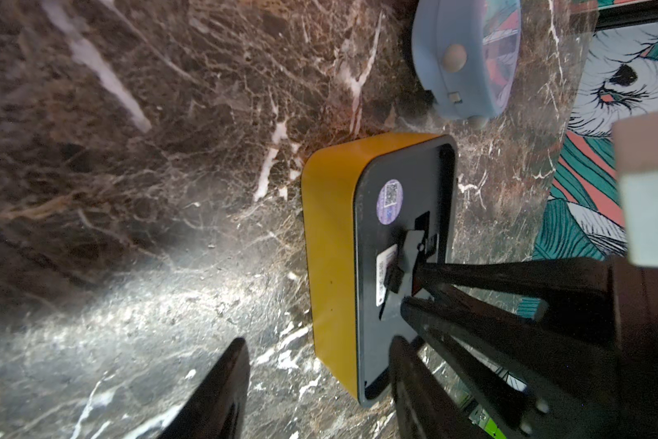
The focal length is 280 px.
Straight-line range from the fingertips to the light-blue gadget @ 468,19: 16.9 cm.
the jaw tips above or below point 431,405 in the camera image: Above.
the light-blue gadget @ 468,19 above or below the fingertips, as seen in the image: Above.
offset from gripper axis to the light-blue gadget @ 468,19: 8.1 cm right / 9.9 cm up.
